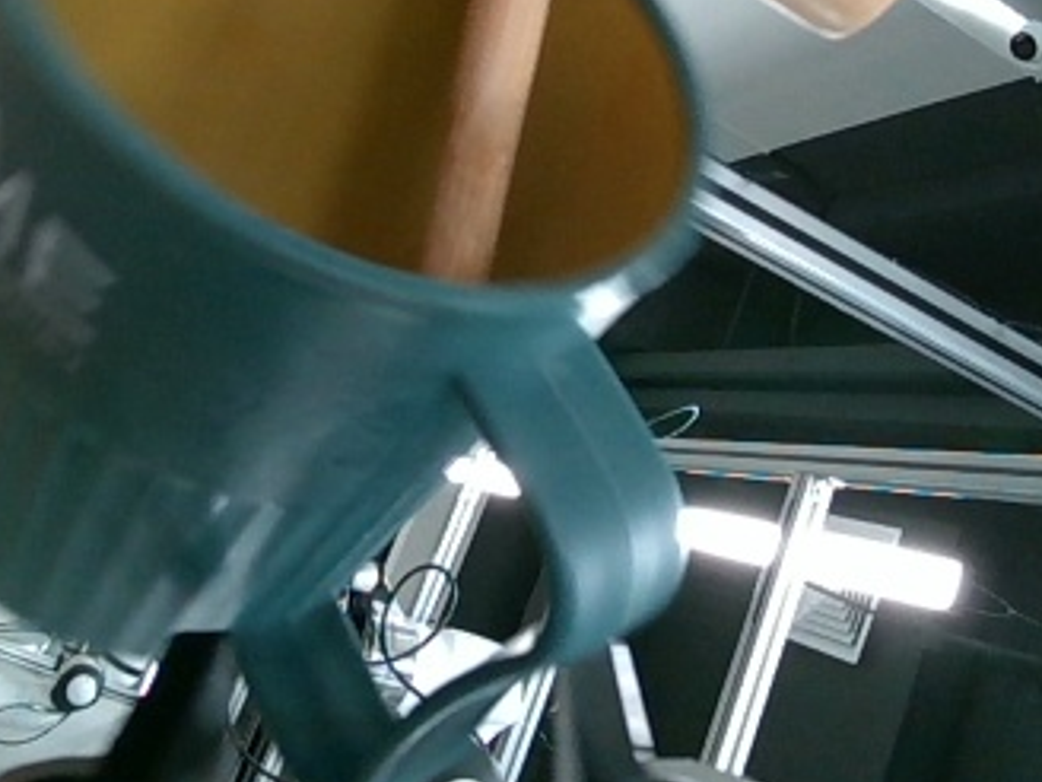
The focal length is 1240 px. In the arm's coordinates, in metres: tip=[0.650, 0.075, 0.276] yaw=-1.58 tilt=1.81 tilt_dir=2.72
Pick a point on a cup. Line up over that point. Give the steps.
Cup: pixel (192, 383)
Going straight down, the gripper lands at: (18, 562)
Gap right in the image ≈ 0.047 m
Gap up in the image ≈ 0.011 m
Image right, in the arm's axes = (cos(yaw), sin(yaw)) = (cos(-1.58), sin(-1.58)) = (-0.009, -1.000)
Image up, in the arm's axes = (-sin(yaw), cos(yaw)) = (1.000, -0.009)
Move = gap right · image right + gap up · image up = 0.047 · (-0.009, -1.000) + 0.011 · (1.000, -0.009) = (0.011, -0.047) m
Target = tip + move = (0.650, 0.075) + (0.011, -0.047) = (0.661, 0.028) m
Distance to move = √(0.011² + (-0.047)²) = 0.048 m
Lined up already (within 0.02 m)? 0.048 ≥ 0.02, so no
